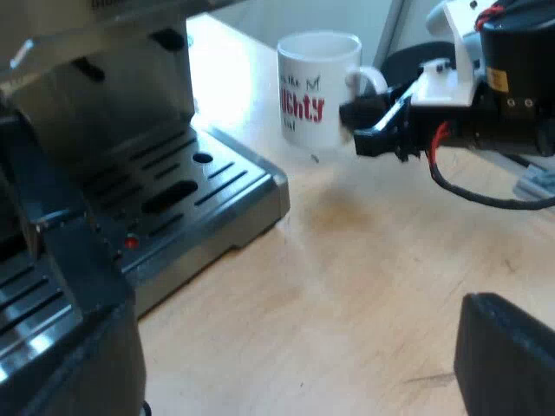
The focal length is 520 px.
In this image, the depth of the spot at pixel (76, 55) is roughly 9.7 inches.
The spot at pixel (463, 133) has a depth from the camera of 15.6 inches.
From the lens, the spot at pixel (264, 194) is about 18.0 inches away.
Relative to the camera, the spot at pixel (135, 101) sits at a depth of 17.6 inches.
